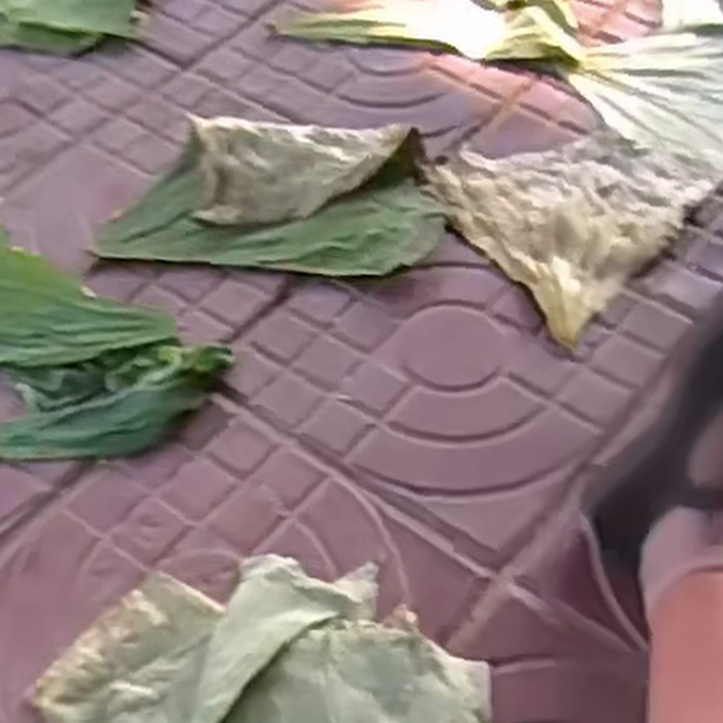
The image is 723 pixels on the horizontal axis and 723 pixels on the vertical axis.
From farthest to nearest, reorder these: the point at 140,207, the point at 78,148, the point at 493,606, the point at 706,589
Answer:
the point at 78,148
the point at 140,207
the point at 493,606
the point at 706,589

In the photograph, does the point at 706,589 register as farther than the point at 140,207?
No

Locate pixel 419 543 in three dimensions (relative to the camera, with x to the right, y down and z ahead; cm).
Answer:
(4.3, 13.5, 82.2)

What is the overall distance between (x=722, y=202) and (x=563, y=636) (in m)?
0.471

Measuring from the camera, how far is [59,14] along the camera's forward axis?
4.057ft

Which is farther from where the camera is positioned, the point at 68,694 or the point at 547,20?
the point at 547,20

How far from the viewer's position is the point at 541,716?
731mm

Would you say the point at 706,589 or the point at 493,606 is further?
the point at 493,606

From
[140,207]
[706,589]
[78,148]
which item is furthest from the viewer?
[78,148]

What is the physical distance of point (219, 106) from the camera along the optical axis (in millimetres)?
1169

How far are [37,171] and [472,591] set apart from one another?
0.607 meters

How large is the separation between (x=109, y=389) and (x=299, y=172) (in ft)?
0.880

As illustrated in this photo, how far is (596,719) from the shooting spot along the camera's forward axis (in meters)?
0.730

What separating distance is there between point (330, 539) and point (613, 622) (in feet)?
0.702

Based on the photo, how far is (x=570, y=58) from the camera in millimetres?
1191

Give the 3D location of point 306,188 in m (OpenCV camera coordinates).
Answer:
(-0.050, -0.156, 1.026)

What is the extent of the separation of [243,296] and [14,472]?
0.814ft

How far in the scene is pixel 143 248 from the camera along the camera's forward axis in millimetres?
1011

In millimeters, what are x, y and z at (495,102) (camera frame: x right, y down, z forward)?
(136, -263, 1154)

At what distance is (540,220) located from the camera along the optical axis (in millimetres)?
1040

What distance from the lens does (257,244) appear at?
101.3 centimetres

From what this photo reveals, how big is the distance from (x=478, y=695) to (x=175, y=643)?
8.17 inches

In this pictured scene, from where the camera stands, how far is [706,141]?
1.091m
